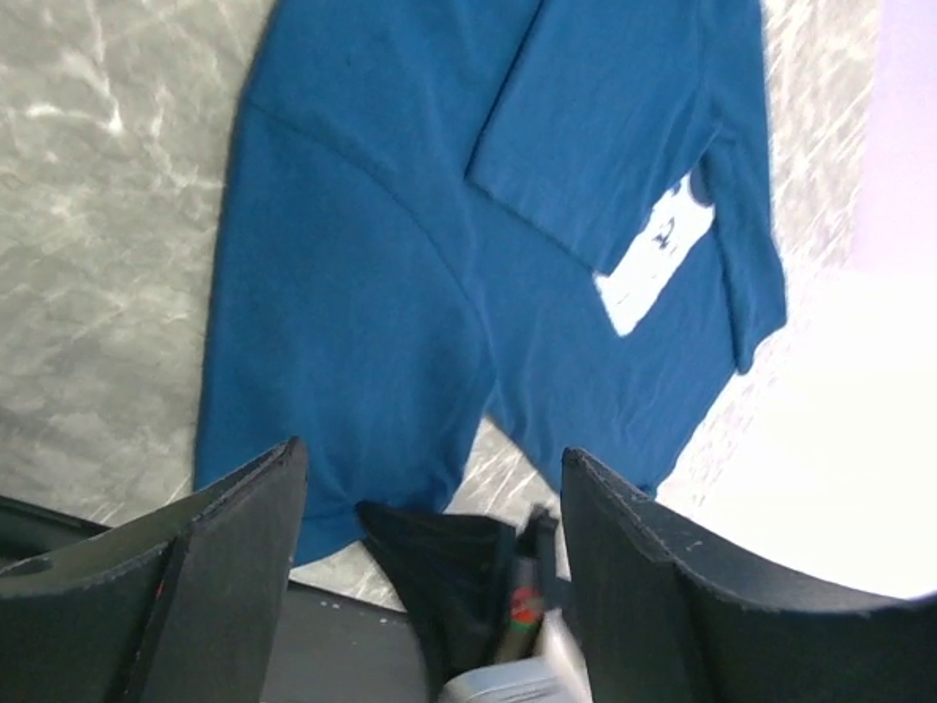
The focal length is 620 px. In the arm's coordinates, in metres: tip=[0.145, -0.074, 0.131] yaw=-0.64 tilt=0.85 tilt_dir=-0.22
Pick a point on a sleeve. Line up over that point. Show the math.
Sleeve: at (349, 347)
Going straight down, the gripper lands at: (191, 300)
Gap right in the image ≈ 0.062 m
Gap up in the image ≈ -0.042 m
Image right, in the arm's axes = (cos(yaw), sin(yaw)) = (cos(-0.64), sin(-0.64)) = (0.802, -0.597)
Image up, in the arm's axes = (-sin(yaw), cos(yaw)) = (0.597, 0.802)
Move = gap right × image right + gap up × image up = 0.062 × (0.802, -0.597) + (-0.042) × (0.597, 0.802) = (0.025, -0.071) m
New position = tip + move = (0.145, -0.074) + (0.025, -0.071) = (0.170, -0.145) m
Length of the move = √(0.025² + (-0.071)²) = 0.075 m
Already lined up (within 0.02 m)? 0.075 ≥ 0.02, so no
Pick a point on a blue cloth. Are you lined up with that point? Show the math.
Blue cloth: at (450, 170)
Going straight down, the gripper lands at: (191, 300)
Gap right in the image ≈ 0.125 m
Gap up in the image ≈ 0.026 m
Image right, in the arm's axes = (cos(yaw), sin(yaw)) = (cos(-0.64), sin(-0.64)) = (0.802, -0.597)
Image up, in the arm's axes = (-sin(yaw), cos(yaw)) = (0.597, 0.802)
Move = gap right × image right + gap up × image up = 0.125 × (0.802, -0.597) + 0.026 × (0.597, 0.802) = (0.116, -0.054) m
New position = tip + move = (0.145, -0.074) + (0.116, -0.054) = (0.261, -0.128) m
Length of the move = √(0.116² + (-0.054)²) = 0.128 m
Lined up (within 0.02 m)? 0.128 ≥ 0.02, so no
